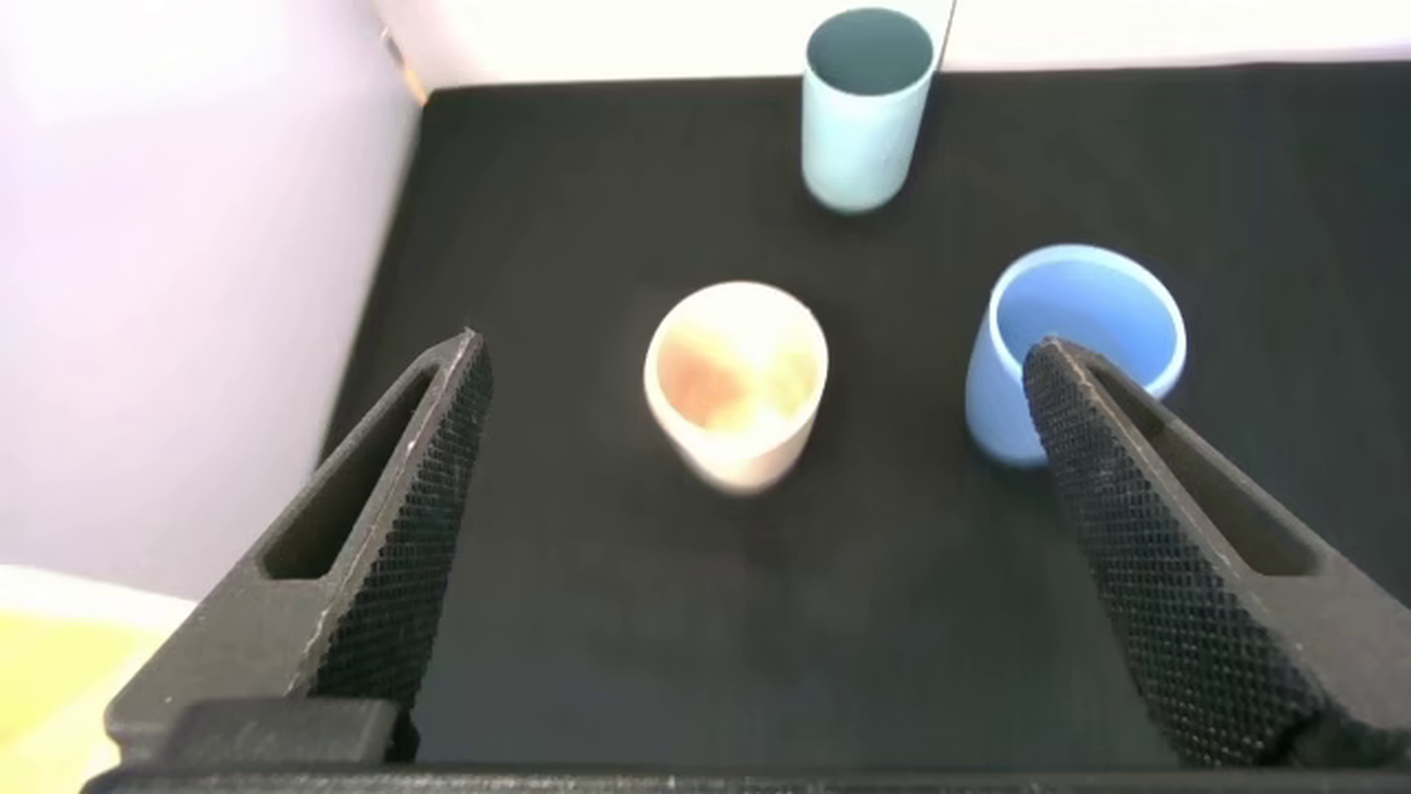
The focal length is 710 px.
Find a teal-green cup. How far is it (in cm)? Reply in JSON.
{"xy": [860, 106], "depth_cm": 37.2}
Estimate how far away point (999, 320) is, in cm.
33.5
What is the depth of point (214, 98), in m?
0.380
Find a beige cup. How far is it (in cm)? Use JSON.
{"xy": [737, 413], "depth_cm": 40.8}
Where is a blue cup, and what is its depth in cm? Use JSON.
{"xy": [1004, 398], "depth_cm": 32.6}
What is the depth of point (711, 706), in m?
0.346
